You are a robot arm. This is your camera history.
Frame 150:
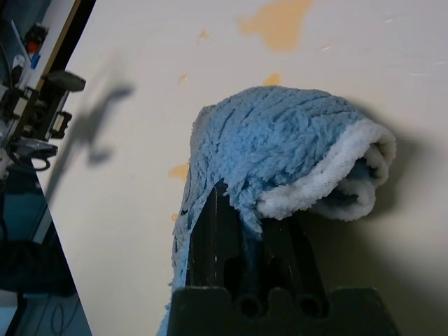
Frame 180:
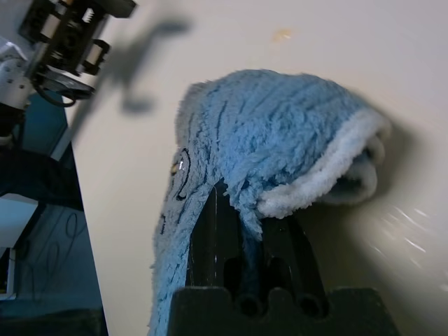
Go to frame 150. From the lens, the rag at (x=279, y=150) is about 97 mm away.
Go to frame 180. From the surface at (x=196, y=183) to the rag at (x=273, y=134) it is 40 mm.
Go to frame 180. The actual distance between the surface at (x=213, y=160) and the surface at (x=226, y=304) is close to 64 mm.
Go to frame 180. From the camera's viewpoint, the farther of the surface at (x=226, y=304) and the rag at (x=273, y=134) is the rag at (x=273, y=134).
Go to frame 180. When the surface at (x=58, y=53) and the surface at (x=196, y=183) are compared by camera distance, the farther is the surface at (x=58, y=53).
